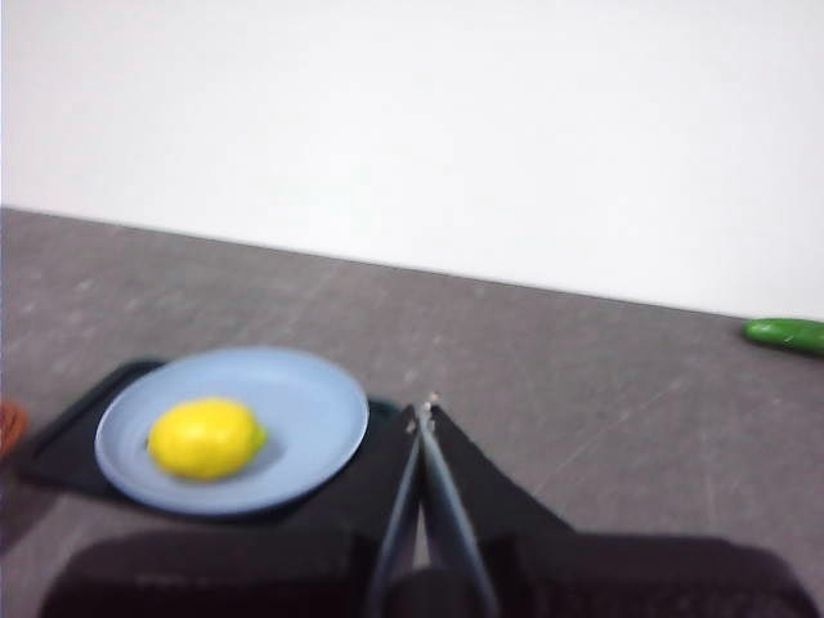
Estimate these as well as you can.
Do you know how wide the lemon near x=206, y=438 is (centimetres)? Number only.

5.7

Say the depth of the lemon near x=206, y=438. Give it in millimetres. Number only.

403

